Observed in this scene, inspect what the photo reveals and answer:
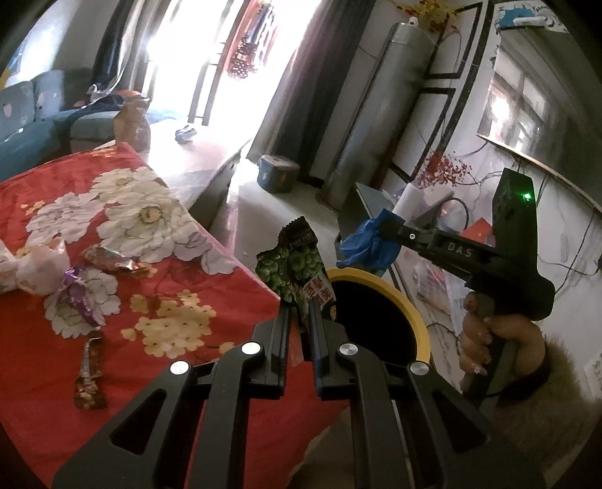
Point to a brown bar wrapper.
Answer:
[88, 374]

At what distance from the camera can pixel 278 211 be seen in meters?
1.612

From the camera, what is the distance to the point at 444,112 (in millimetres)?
1098

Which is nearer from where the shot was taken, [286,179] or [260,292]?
[260,292]

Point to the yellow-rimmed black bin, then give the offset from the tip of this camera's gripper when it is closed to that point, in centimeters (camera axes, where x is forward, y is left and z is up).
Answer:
(408, 314), offset (29.6, -22.4, -10.4)

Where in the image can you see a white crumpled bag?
[34, 269]

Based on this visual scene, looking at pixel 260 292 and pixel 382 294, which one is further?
pixel 382 294

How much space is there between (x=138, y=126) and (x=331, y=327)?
1066 mm

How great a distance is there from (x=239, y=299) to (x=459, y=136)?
137.6cm

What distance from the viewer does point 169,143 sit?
0.957m

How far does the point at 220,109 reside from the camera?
217.7cm

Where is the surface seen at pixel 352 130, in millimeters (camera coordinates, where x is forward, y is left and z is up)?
(1626, -415, 918)

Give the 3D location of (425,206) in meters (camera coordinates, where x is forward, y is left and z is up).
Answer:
(1.052, -0.646, 0.207)

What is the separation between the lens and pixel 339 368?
7.3cm

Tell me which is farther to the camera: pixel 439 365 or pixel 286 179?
pixel 286 179

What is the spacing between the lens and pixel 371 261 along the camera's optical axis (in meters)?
0.228

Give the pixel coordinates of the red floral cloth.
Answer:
[45, 376]

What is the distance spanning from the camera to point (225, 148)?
112.5 centimetres

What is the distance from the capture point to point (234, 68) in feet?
6.839

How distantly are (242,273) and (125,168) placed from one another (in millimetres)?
379

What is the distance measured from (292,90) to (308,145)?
0.525 metres

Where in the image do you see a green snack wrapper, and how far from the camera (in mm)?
(295, 266), 122 mm
